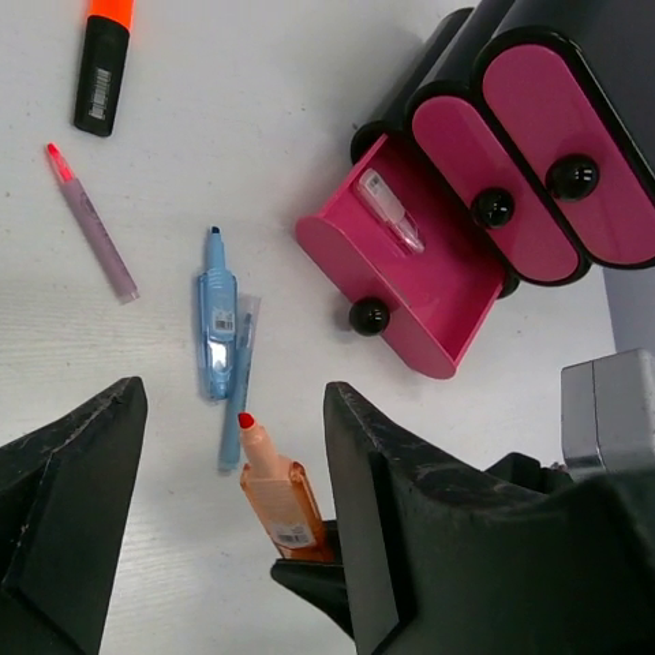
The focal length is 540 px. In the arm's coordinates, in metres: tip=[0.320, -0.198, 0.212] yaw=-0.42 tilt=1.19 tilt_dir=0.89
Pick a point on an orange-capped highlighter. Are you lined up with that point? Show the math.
Orange-capped highlighter: at (276, 485)
Spot straight below the gripper: (66, 424)
Error right in the picture: about 0.048 m
Error up in the picture: about -0.028 m
Picture right, in the arm's axes = (cos(yaw), sin(yaw)) = (cos(-0.42), sin(-0.42)) = (0.913, -0.408)
Picture up, in the arm's axes = (-sin(yaw), cos(yaw)) = (0.408, 0.913)
Move = error right * picture right + error up * picture up = 0.048 * (0.913, -0.408) + (-0.028) * (0.408, 0.913) = (0.032, -0.045) m
New position = tip + move = (0.320, -0.198) + (0.032, -0.045) = (0.352, -0.243) m
Distance to move = sqrt(0.032^2 + (-0.045)^2) = 0.055 m
Lined up (within 0.02 m)? 0.055 >= 0.02, so no
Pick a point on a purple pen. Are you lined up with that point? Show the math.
Purple pen: at (78, 201)
Spot straight below the gripper: (66, 424)
Error right in the picture: about -0.007 m (measured parallel to the ground, though from here the point appears right of the landing spot)
Error up in the picture: about 0.131 m
Picture right, in the arm's axes = (cos(yaw), sin(yaw)) = (cos(-0.42), sin(-0.42)) = (0.913, -0.408)
Picture up, in the arm's axes = (-sin(yaw), cos(yaw)) = (0.408, 0.913)
Move = error right * picture right + error up * picture up = -0.007 * (0.913, -0.408) + 0.131 * (0.408, 0.913) = (0.047, 0.122) m
New position = tip + move = (0.320, -0.198) + (0.047, 0.122) = (0.367, -0.076) m
Distance to move = sqrt(0.047^2 + 0.122^2) = 0.131 m
Lined up (within 0.02 m)? 0.131 >= 0.02, so no
